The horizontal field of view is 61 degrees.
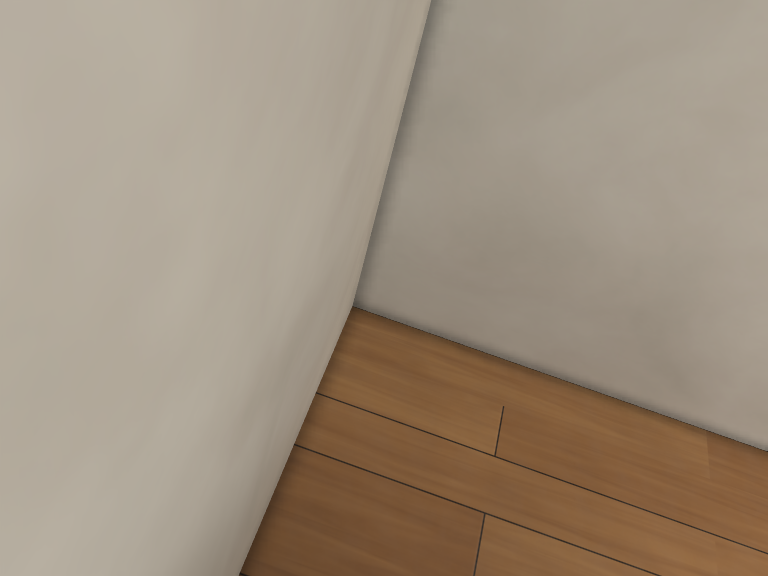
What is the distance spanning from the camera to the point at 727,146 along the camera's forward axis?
1.039 meters

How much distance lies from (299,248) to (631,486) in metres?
1.073

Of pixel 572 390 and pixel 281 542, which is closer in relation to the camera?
pixel 281 542

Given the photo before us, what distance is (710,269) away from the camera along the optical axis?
1.211m

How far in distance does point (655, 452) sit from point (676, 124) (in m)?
0.769

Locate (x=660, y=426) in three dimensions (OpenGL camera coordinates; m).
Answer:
(0.640, -0.321, -1.507)

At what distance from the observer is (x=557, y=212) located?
1214 mm

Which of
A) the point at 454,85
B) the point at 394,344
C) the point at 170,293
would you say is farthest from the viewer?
the point at 394,344

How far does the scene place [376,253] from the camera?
1415 mm

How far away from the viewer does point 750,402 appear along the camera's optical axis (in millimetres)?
1425

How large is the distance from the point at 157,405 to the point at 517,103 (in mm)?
879

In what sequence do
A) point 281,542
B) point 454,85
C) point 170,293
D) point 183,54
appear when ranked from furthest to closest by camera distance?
point 281,542 → point 454,85 → point 170,293 → point 183,54

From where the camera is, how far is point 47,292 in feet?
0.712

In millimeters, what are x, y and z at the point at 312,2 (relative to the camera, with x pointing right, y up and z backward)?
(-44, 175, -399)

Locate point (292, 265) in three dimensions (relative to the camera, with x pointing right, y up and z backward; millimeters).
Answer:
(-88, 22, -629)

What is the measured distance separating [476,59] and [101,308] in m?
0.914

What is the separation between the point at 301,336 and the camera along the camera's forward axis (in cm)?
86.5

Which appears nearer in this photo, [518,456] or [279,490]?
[279,490]

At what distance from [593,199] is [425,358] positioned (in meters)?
0.538

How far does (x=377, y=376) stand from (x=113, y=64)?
4.144 ft

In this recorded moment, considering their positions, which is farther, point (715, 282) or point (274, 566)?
point (715, 282)

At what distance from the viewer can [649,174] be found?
111.0 cm

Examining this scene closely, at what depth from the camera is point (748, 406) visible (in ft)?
4.710
